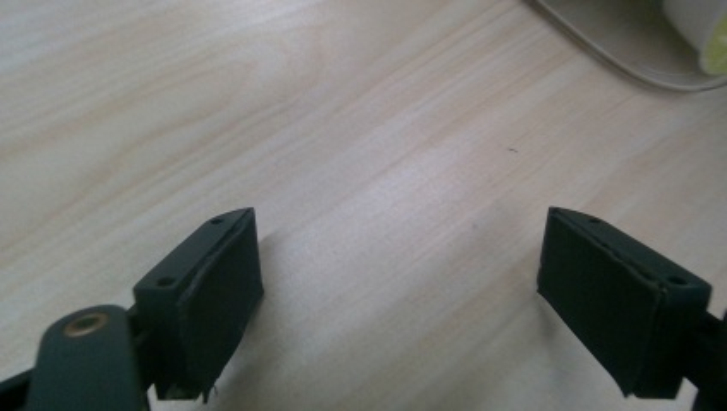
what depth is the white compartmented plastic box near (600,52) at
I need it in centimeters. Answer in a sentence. The depth of the white compartmented plastic box near (600,52) is 14.1cm.
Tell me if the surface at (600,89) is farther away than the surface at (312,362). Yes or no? yes
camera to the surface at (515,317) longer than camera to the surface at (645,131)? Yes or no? no
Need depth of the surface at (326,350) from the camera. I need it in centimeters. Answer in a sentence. The estimated depth of the surface at (326,350) from the camera is 9.9cm.
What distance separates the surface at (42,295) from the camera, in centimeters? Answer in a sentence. The estimated depth of the surface at (42,295) from the camera is 10.0cm.
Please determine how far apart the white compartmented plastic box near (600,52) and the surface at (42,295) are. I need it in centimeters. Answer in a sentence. The distance separating the white compartmented plastic box near (600,52) and the surface at (42,295) is roughly 20.0cm.
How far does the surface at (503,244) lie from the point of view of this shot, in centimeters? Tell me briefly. From the lens, the surface at (503,244) is about 11.3cm away.
